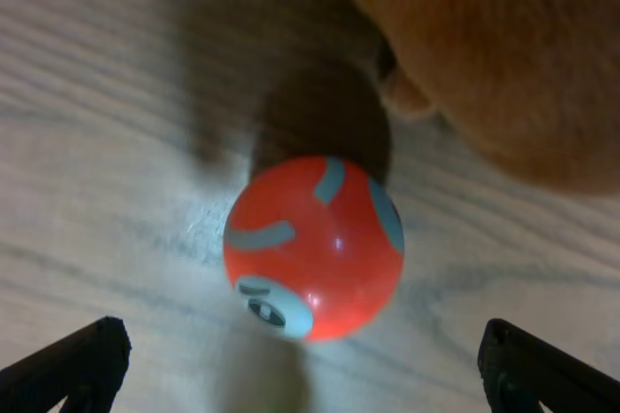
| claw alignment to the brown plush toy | 44 mm to the right; 65 mm up. |
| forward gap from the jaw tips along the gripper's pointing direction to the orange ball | 13 mm. |
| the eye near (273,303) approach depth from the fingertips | 10 mm. |
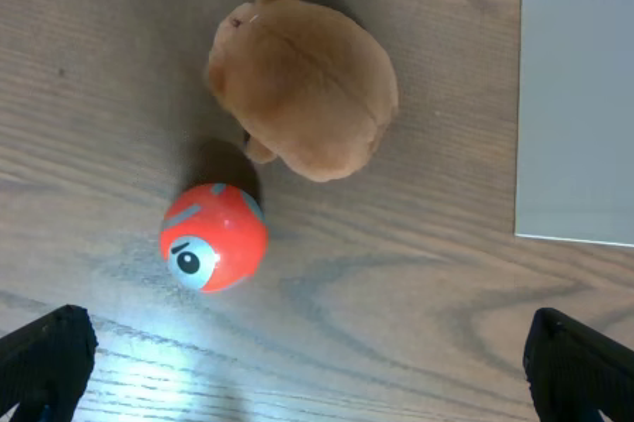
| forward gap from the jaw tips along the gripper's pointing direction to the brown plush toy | 151 mm. |
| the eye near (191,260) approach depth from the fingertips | 115 mm. |
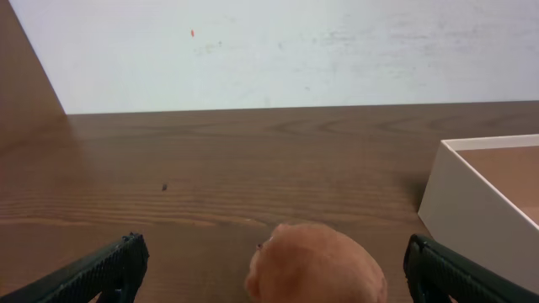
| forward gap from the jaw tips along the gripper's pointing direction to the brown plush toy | 64 mm. |
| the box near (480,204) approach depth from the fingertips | 114 mm. |
